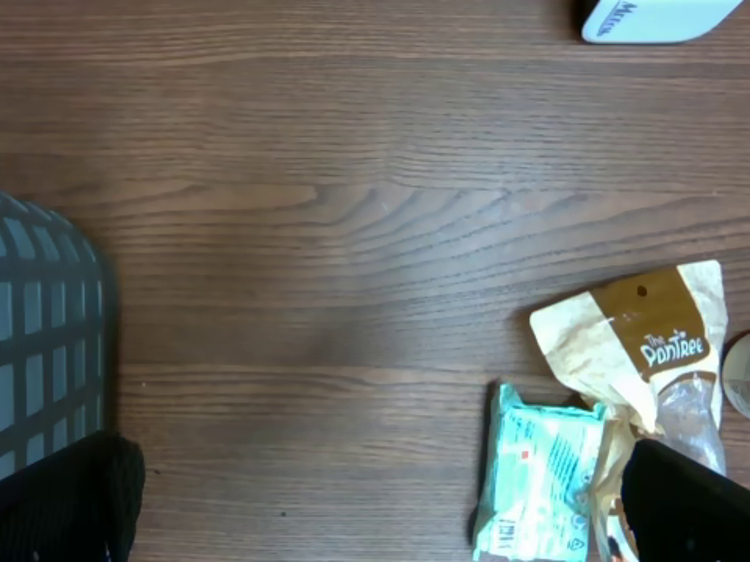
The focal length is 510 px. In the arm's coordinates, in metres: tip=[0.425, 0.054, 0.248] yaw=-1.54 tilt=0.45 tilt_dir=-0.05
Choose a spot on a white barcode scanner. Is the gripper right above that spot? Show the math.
White barcode scanner: at (616, 24)
Spot straight below the gripper: (360, 329)
Error right in the image: about 0.159 m
Error up in the image: about 0.198 m
Image right, in the arm's axes = (cos(yaw), sin(yaw)) = (cos(-1.54), sin(-1.54)) = (0.031, -1.000)
Image up, in the arm's axes = (-sin(yaw), cos(yaw)) = (1.000, 0.031)
Move = error right * image right + error up * image up = 0.159 * (0.031, -1.000) + 0.198 * (1.000, 0.031) = (0.203, -0.153) m
Target = tip + move = (0.425, 0.054) + (0.203, -0.153) = (0.628, -0.099) m
Distance to move = sqrt(0.203^2 + (-0.153)^2) = 0.254 m
Lined up (within 0.02 m)? 0.254 >= 0.02, so no
